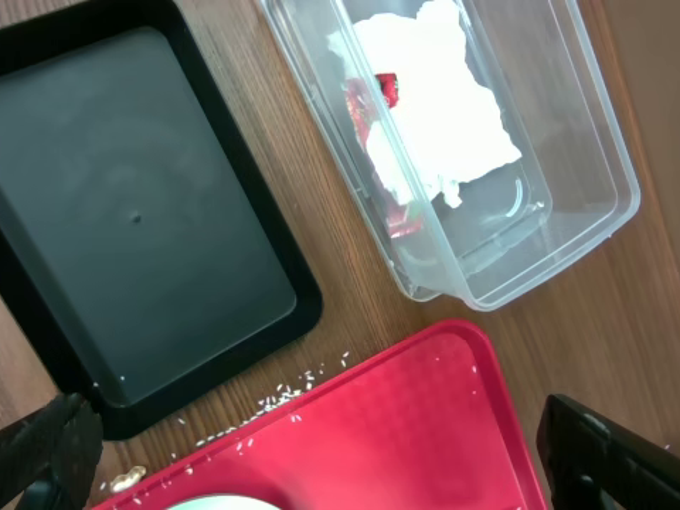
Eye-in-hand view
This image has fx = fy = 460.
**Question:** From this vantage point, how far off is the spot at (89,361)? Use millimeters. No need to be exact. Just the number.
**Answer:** 326

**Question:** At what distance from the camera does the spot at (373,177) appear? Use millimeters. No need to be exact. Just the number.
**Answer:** 385

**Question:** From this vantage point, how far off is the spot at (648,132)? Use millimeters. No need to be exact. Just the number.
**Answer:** 527

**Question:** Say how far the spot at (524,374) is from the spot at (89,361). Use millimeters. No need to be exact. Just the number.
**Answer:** 399

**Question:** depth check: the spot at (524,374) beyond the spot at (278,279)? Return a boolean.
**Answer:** True

